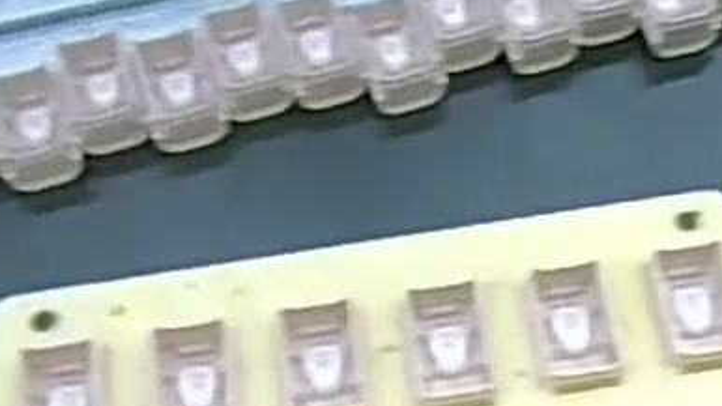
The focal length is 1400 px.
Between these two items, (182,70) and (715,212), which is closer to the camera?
(715,212)

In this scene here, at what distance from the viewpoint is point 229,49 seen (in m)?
0.43

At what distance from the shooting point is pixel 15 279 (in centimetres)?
42.3

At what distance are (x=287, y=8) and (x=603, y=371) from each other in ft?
0.51

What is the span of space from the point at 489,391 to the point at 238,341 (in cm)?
6.4

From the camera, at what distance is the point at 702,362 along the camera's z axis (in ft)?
1.13

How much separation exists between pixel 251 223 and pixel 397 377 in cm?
9.8

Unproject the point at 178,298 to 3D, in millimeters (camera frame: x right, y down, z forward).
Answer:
(-47, 24, 364)

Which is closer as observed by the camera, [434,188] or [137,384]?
[137,384]

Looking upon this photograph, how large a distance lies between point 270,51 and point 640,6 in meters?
0.11

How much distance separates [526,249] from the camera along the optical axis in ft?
1.18

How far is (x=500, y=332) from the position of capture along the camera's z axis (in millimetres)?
351

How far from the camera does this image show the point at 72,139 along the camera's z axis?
411 millimetres

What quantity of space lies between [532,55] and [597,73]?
0.081 feet

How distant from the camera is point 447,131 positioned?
1.415ft

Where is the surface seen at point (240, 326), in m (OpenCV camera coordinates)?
(-0.030, 0.031, 0.354)

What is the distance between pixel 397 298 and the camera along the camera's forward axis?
35.6 centimetres

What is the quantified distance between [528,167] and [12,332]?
0.16 metres

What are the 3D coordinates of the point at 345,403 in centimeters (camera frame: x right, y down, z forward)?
(-0.4, 5.0, 35.2)

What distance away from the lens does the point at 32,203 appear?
16.55 inches
